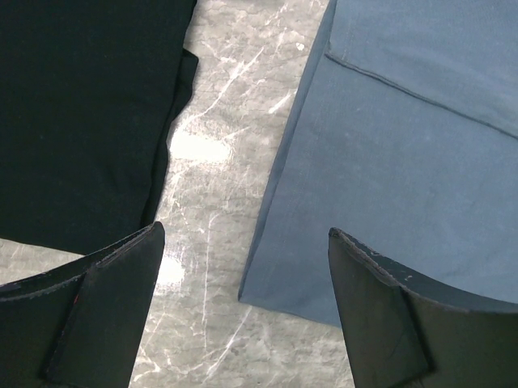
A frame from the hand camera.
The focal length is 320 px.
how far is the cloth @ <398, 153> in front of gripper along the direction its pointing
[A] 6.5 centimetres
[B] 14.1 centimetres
B
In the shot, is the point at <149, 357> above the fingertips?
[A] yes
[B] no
B
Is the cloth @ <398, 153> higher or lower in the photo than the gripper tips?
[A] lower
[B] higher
B
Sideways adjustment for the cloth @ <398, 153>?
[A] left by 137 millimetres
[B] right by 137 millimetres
B
